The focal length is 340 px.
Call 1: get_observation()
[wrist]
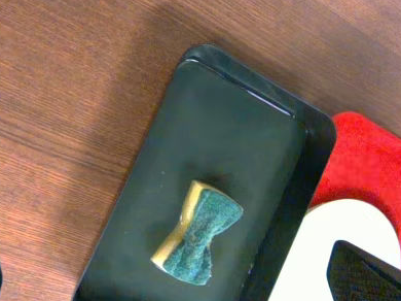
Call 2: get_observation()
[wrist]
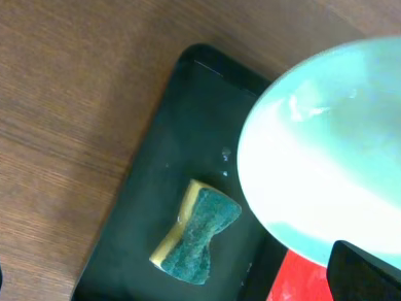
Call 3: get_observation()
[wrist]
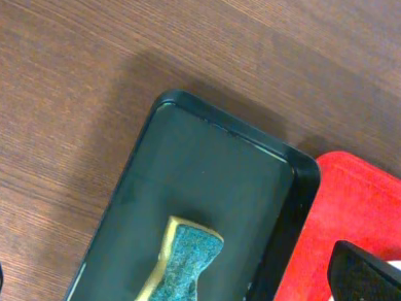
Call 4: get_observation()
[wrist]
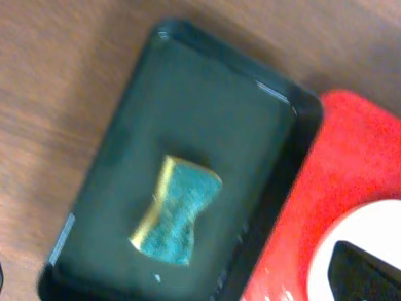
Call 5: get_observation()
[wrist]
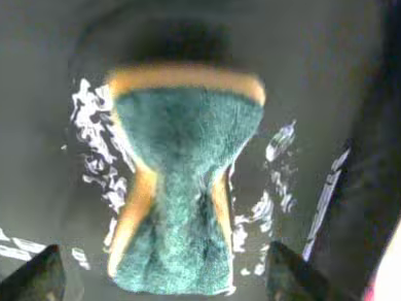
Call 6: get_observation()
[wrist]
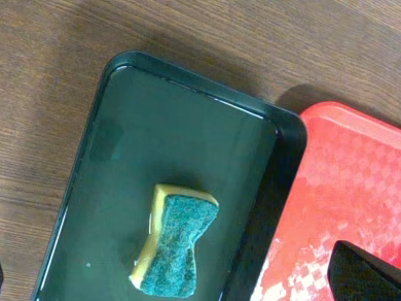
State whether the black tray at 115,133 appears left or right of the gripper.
For alignment with the black tray at 115,133, the direction of travel is left.
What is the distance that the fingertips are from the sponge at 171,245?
From the fingertips, the distance to the sponge at 171,245 comes to 20.0cm.
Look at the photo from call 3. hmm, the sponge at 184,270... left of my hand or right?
For alignment with the sponge at 184,270, the direction of travel is right.
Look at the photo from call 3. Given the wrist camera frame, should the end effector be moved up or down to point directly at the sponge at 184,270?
For the fingers to point right at the sponge at 184,270, the wrist-cam view says move down.
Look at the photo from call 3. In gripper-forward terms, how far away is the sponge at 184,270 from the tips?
The remaining forward travel before the fingers are even with the sponge at 184,270 is 16.1cm.
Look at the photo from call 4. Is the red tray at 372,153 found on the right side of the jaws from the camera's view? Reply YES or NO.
YES
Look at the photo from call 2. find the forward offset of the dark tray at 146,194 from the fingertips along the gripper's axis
Looking down the gripper's axis, the fingertips are behind the dark tray at 146,194 by 20.4cm.
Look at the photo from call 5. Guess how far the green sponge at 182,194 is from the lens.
The depth of the green sponge at 182,194 is 12.5cm.
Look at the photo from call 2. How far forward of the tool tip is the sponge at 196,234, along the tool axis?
The approach depth from the fingertips to the sponge at 196,234 is about 18.0cm.
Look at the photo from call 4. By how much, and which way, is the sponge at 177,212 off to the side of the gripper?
Taken left-right from the claw, the sponge at 177,212 is located 1.0cm to the right.
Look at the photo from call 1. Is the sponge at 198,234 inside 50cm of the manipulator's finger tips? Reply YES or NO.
YES
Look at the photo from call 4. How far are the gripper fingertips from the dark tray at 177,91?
Measured from the fingertips, the dark tray at 177,91 is 24.6cm away.
